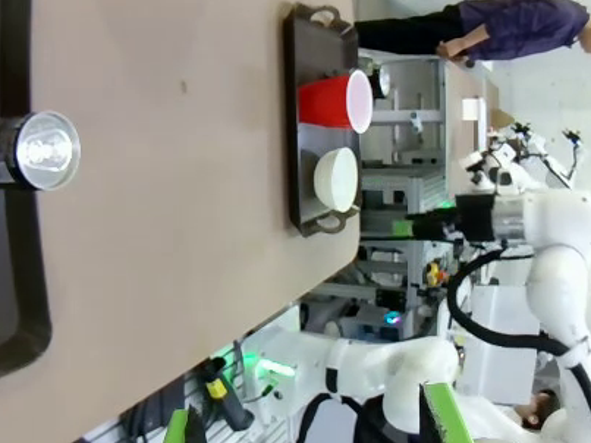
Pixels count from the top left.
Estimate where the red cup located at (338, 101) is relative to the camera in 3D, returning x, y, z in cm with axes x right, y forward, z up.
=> [10.7, 94.0, 20.7]
